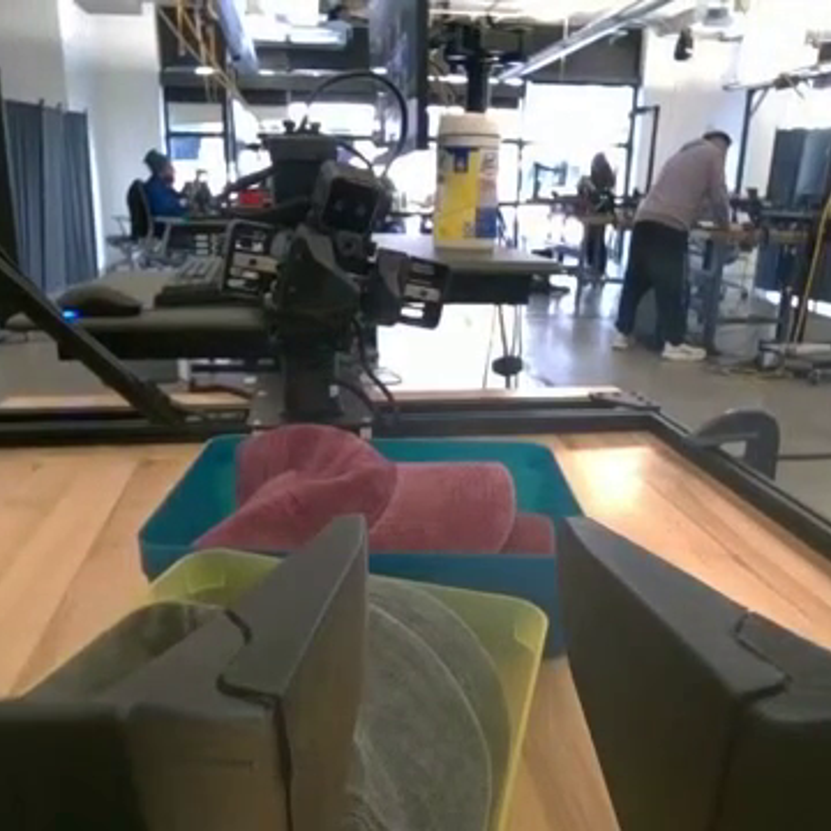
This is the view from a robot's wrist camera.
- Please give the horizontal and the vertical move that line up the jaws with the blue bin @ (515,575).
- Right 49 millimetres / down 156 millimetres
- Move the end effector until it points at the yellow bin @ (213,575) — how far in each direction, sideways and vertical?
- Left 104 millimetres / down 149 millimetres
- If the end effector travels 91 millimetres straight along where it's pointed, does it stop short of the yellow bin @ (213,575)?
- Yes
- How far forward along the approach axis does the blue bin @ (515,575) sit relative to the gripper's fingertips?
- Approx. 239 millimetres
